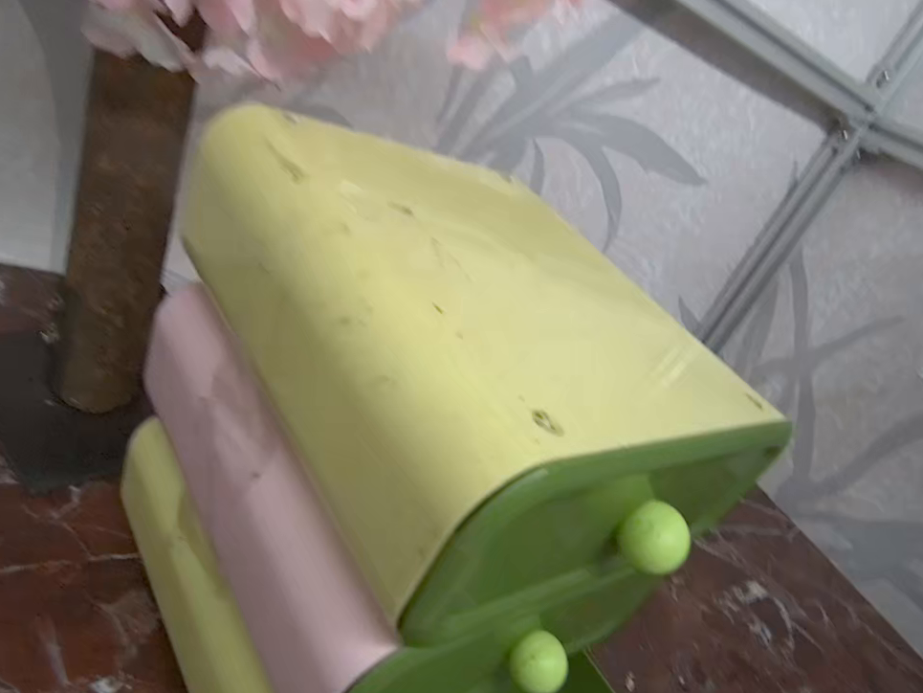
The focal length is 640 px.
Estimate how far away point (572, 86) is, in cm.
64.2
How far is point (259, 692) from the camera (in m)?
0.246
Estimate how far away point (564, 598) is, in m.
0.253
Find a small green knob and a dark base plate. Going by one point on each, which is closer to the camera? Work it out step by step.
Small green knob: at (656, 534), depth: about 21.7 cm
Dark base plate: at (63, 446), depth: about 39.1 cm
Depths: 21.7 < 39.1
Closer to the camera: small green knob
